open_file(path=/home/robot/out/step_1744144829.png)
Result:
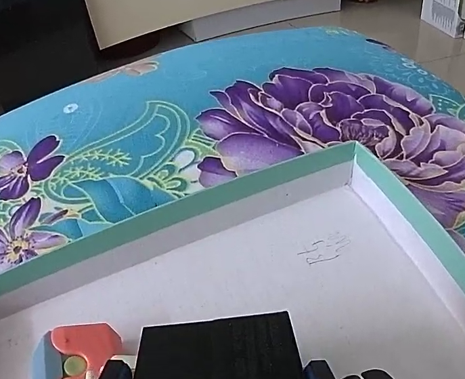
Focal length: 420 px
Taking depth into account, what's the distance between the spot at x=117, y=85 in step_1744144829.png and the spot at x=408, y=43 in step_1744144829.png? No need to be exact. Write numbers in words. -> Fifty-three inches.
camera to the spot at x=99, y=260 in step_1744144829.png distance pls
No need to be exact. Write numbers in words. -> Eight inches.
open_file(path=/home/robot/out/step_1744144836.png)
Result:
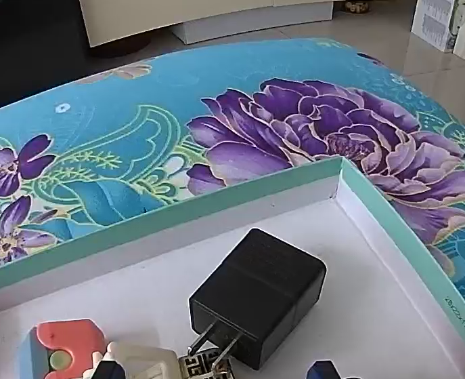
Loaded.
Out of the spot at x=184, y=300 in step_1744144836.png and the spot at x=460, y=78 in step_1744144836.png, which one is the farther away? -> The spot at x=460, y=78 in step_1744144836.png.
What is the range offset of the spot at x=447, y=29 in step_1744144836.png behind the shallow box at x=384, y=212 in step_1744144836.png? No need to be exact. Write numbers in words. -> Forty-six inches.
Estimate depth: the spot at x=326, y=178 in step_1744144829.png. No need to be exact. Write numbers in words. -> Nine inches.
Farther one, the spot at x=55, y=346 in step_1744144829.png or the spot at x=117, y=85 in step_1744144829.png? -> The spot at x=117, y=85 in step_1744144829.png.
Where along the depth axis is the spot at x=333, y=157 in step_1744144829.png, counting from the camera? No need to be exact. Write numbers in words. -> Nine inches.
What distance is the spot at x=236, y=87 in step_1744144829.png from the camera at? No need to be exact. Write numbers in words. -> Thirteen inches.
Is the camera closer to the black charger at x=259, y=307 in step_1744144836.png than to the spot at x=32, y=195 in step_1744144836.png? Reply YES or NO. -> YES.
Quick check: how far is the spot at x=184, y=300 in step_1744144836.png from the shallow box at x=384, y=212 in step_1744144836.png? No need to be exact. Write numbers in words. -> Four inches.
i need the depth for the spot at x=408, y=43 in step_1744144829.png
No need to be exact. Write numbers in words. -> Fifty-four inches.
